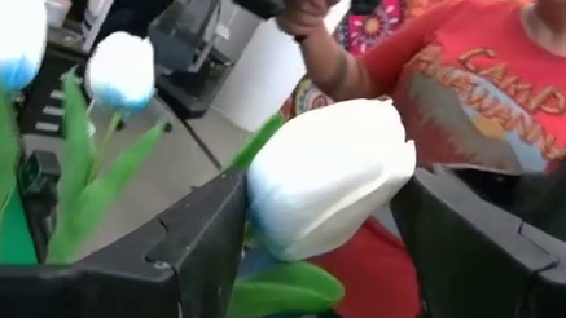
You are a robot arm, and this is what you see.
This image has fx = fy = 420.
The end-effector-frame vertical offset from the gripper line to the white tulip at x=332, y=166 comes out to one centimetre up.
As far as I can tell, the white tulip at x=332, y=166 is ten centimetres from the camera.
